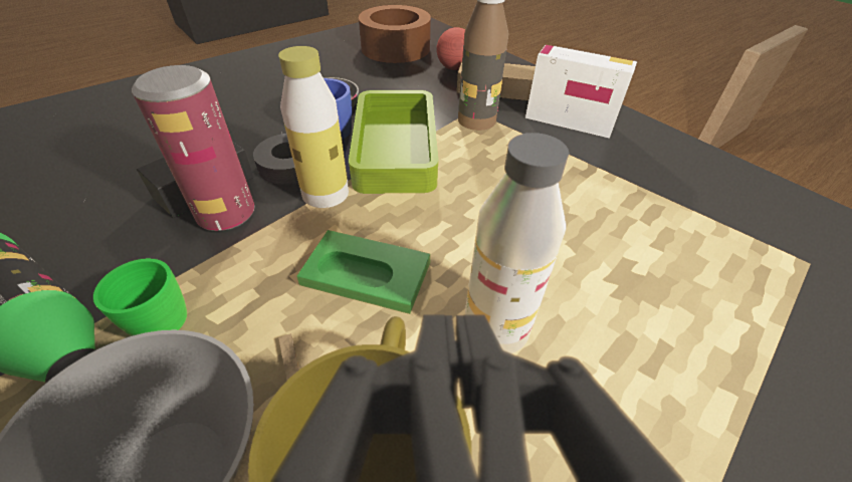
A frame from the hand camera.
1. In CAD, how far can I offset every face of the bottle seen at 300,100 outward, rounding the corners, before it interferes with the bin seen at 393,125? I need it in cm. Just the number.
0.4
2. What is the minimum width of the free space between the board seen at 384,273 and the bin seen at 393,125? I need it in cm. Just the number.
6.9
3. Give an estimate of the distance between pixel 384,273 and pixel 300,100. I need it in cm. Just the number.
15.4
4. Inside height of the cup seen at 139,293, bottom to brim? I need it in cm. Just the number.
4.0
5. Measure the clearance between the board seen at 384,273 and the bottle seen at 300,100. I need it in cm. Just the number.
4.4
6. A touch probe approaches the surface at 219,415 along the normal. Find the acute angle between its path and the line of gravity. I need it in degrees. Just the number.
58
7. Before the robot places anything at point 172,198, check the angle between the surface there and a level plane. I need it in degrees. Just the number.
90
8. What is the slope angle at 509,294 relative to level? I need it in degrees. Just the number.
90
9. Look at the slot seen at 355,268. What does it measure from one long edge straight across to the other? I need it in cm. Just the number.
2.8
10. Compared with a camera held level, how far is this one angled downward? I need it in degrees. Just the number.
45
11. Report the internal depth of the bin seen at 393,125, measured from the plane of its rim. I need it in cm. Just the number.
2.4
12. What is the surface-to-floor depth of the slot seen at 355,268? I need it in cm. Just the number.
0.8
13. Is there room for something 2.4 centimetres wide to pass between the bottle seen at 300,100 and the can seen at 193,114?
yes
